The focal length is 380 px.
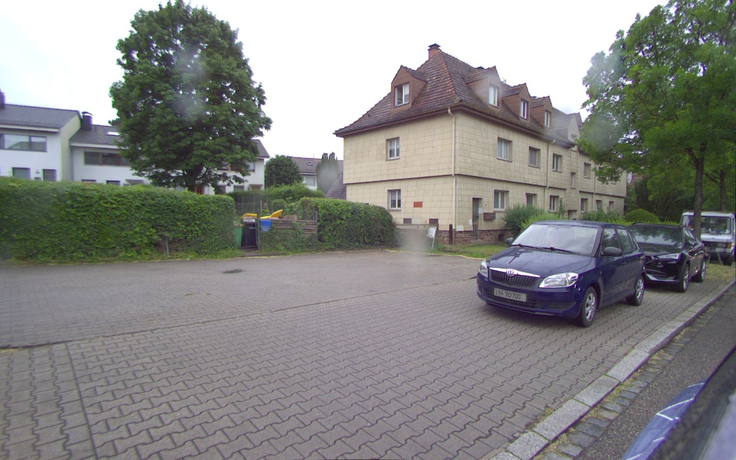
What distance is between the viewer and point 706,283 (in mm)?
9795

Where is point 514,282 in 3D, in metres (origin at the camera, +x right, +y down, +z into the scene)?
(2.14, 0.77, 5.36)

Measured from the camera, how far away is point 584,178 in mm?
28253

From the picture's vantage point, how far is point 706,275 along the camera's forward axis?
1113 centimetres

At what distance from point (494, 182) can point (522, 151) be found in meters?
3.28

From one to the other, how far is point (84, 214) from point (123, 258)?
57.7 inches

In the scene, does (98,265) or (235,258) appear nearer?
(98,265)

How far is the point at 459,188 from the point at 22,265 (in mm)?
15345

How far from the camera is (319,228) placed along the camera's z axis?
16.0m

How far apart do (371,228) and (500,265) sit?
11745mm

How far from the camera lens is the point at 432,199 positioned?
18.6 metres

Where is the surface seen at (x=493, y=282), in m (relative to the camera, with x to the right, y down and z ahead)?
(1.95, 0.82, 5.67)

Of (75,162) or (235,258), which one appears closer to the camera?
(235,258)

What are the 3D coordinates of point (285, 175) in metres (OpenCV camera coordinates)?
(-10.61, -6.53, 51.71)

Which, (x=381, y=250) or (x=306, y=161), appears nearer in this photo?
(x=381, y=250)

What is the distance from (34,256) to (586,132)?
17.6 metres

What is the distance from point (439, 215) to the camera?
718 inches

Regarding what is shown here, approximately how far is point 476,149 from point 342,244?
7.83 meters

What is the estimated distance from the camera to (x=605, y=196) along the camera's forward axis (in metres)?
32.2

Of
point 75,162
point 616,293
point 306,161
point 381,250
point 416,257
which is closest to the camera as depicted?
point 616,293

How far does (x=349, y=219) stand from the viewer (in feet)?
54.0

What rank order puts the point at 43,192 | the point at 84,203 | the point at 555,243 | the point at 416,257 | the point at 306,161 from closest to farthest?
the point at 555,243 → the point at 43,192 → the point at 84,203 → the point at 416,257 → the point at 306,161

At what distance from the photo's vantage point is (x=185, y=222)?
12.0 m
